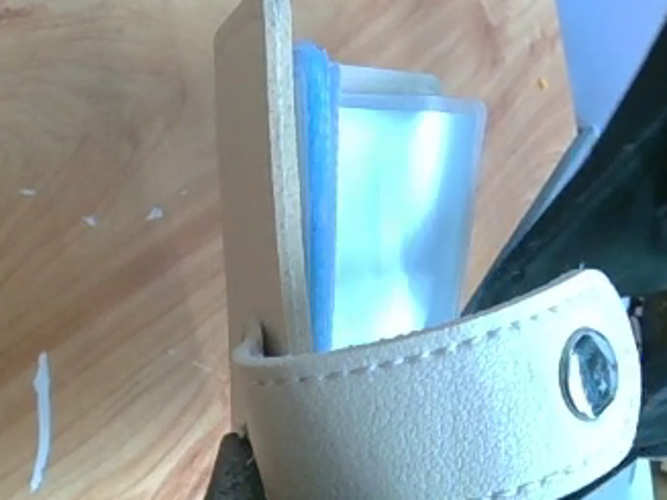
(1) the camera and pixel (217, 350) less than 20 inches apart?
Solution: yes
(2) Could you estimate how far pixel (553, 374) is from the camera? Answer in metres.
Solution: 0.090 metres
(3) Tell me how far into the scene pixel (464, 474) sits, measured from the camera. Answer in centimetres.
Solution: 8.7 centimetres
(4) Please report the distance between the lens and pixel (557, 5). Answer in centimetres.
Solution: 69.3 centimetres
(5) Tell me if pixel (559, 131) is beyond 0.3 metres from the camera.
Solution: yes
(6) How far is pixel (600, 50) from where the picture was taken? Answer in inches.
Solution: 27.3 inches
